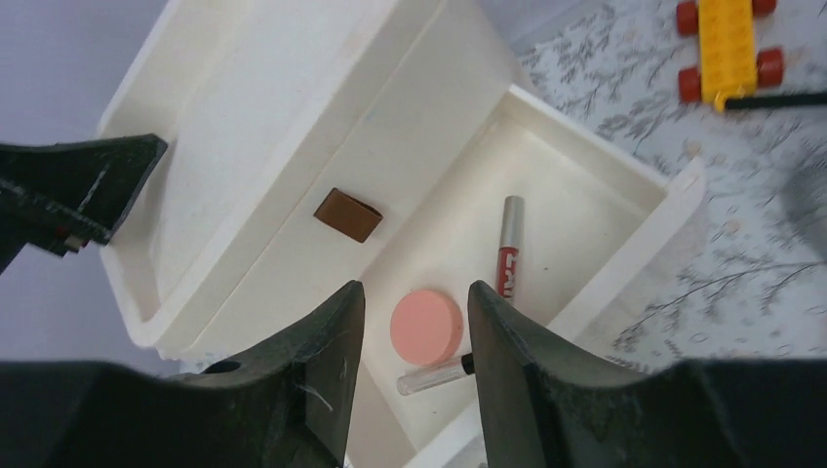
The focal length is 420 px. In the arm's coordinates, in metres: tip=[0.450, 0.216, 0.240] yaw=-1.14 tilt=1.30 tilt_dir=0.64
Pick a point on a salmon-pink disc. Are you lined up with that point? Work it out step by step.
Salmon-pink disc: pixel (426, 321)
Where the gripper would land if it went straight down: (601, 347)
Offset right in the image ~ -0.091 m
Offset up in the image ~ 0.017 m
Image right, in the arm's axes = (cos(yaw), sin(yaw)) = (cos(-1.14), sin(-1.14)) = (0.418, -0.909)
Image up, in the arm's axes = (-sin(yaw), cos(yaw)) = (0.909, 0.418)
Move = offset right * image right + offset up * image up = -0.091 * (0.418, -0.909) + 0.017 * (0.909, 0.418) = (-0.023, 0.090) m
Target = tip + move = (0.450, 0.216) + (-0.023, 0.090) = (0.427, 0.306) m
Distance to move = sqrt((-0.023)**2 + 0.090**2) = 0.093 m
Lined up (within 0.02 m)? 0.093 >= 0.02, so no
